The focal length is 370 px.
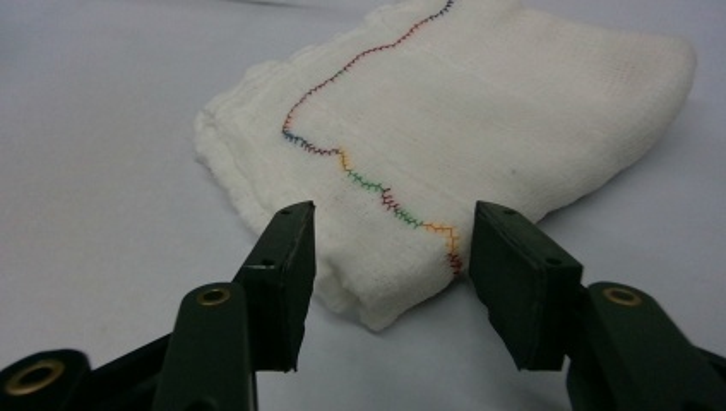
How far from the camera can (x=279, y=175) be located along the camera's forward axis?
137 millimetres

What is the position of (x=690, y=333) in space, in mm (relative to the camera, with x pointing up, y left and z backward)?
(-33, -85, -95)

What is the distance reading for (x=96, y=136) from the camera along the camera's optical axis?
0.204m

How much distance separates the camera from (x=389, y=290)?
10.1 cm

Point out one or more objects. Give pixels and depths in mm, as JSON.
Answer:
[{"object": "cloth", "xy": [478, 110], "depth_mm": 118}]

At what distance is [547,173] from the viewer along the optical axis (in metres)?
0.097

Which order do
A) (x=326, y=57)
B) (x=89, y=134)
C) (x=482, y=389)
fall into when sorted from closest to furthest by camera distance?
(x=482, y=389), (x=326, y=57), (x=89, y=134)

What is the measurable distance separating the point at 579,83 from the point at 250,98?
13.4cm

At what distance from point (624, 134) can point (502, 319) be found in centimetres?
6.3

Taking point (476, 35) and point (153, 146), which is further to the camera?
point (153, 146)

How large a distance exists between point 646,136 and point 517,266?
63mm

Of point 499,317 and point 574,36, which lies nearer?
point 499,317

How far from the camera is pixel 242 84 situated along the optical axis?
0.188 metres

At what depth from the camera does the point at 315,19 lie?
0.707 ft

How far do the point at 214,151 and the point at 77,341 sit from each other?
0.089 m

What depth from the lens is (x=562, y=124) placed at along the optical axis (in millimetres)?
101

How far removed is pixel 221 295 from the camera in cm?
6.6

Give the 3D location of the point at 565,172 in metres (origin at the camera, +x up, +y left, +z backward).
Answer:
(0.009, -0.053, -0.097)
